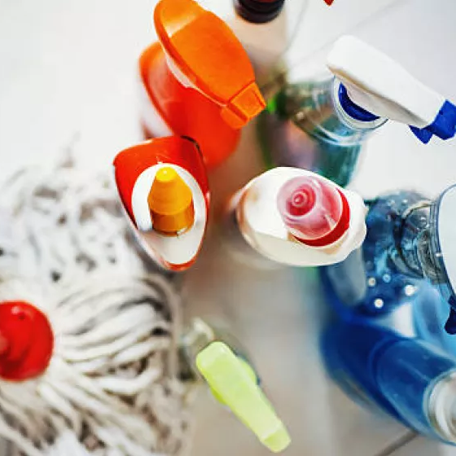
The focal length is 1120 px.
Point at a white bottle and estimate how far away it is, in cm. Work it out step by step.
Position in the image: (294, 220)
Edge pixels: (224, 221), (364, 220)
Apparent size = √((364 - 224)² + (221 - 220)²) = 140 px
Real size ≈ 9.0 cm
Distance from the camera = focal length · real size / apparent size = 1120 · 9.0 / 140 = 72.0 cm
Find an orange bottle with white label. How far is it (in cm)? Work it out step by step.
Position in the image: (165, 198)
Edge pixels: (154, 139), (180, 269)
Apparent size = √((180 - 154)² + (269 - 139)²) = 133 px
Real size ≈ 8.7 cm
Distance from the camera = focal length · real size / apparent size = 1120 · 8.7 / 133 = 73.3 cm
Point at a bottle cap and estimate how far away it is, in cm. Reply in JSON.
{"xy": [389, 91], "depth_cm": 66.3}
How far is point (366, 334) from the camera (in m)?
0.849
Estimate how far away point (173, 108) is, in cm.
78.9
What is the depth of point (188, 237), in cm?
74.2
